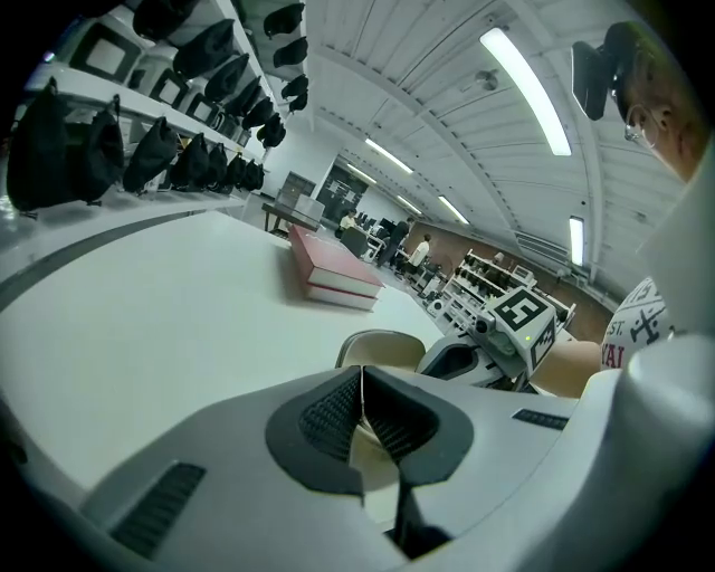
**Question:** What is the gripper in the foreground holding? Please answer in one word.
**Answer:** Nothing

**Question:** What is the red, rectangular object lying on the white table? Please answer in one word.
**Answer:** Book

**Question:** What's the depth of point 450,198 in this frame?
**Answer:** 4.079m

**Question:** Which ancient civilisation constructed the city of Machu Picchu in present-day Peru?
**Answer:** Machu Picchu was constructed by the Inca civilisation.

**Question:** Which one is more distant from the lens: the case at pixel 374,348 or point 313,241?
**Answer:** Point 313,241

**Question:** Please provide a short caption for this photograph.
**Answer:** A wide-angle view from a gripper above a white table in a busy workshop.

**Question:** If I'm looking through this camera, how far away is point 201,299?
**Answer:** 0.168m

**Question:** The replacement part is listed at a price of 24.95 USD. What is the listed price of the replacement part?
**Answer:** 24.95 USD

